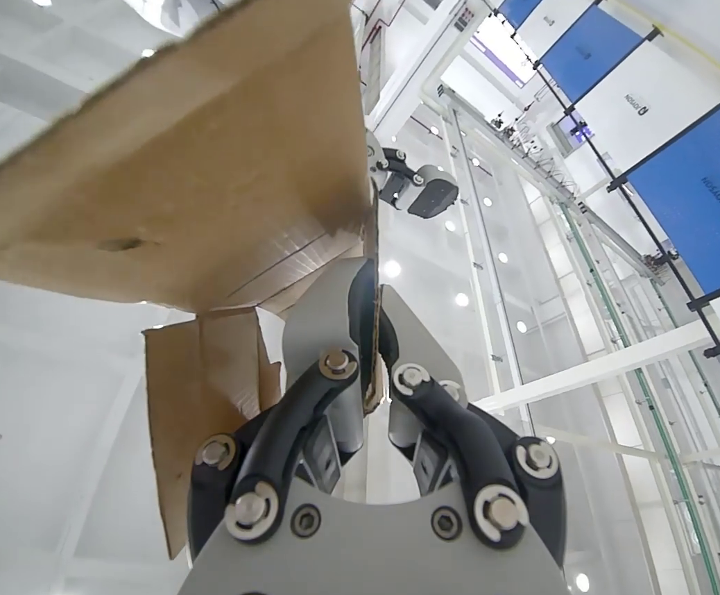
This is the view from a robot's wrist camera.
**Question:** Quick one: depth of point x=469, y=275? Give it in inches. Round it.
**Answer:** The camera is 222 inches from point x=469, y=275.

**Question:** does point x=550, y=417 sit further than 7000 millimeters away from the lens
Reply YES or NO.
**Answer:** NO.

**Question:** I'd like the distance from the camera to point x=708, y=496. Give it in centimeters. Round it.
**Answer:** About 396 centimeters.

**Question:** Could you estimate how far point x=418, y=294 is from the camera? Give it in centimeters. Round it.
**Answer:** About 524 centimeters from the camera.

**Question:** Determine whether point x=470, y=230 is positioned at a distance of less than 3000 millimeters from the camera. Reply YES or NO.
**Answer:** NO.

